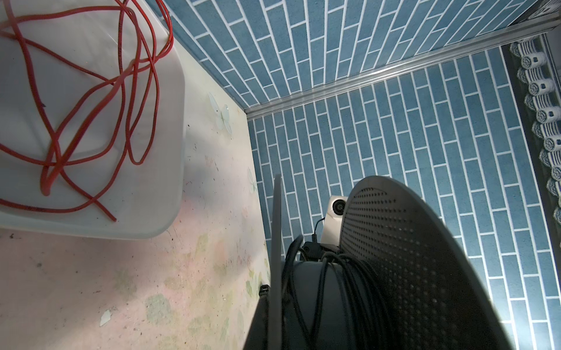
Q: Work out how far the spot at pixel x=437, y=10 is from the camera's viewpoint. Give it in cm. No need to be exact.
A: 48 centimeters
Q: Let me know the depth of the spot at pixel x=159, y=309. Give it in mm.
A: 248 millimeters
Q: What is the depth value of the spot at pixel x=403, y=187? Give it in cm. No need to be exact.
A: 10 centimeters
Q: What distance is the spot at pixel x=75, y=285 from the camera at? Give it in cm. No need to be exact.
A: 17 centimeters
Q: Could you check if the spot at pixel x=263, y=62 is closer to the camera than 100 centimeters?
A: yep
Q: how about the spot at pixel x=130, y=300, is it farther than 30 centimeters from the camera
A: nope
